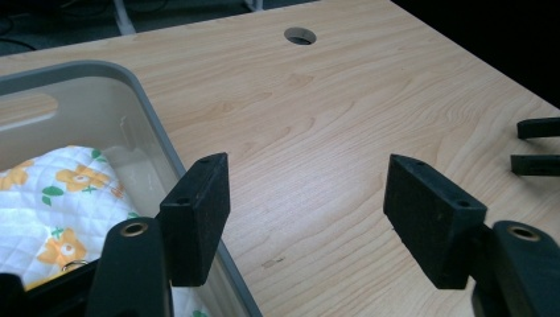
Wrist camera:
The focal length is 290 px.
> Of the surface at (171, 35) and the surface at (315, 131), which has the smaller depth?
The surface at (315, 131) is in front.
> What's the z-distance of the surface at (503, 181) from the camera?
Roughly 31cm from the viewpoint.
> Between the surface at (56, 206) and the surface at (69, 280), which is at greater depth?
The surface at (56, 206) is farther.
